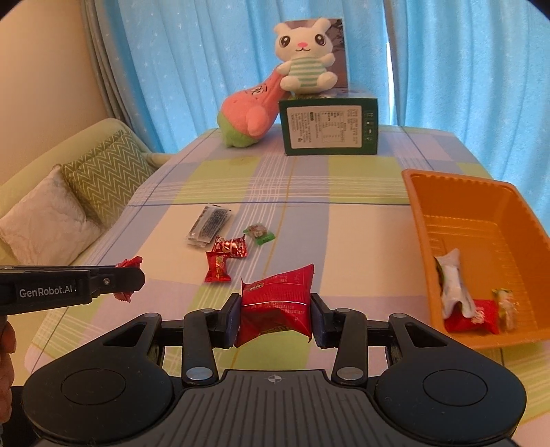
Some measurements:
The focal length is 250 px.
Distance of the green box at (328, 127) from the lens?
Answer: The camera is 487mm from the green box at (328, 127).
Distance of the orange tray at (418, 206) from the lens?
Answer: The camera is 269mm from the orange tray at (418, 206).
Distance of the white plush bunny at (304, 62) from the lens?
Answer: The camera is 431mm from the white plush bunny at (304, 62).
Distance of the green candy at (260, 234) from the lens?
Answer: The camera is 353mm from the green candy at (260, 234).
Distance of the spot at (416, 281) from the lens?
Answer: The camera is 270mm from the spot at (416, 281).
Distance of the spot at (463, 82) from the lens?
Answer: The camera is 487mm from the spot at (463, 82).
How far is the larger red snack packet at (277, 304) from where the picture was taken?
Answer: That's 126mm.
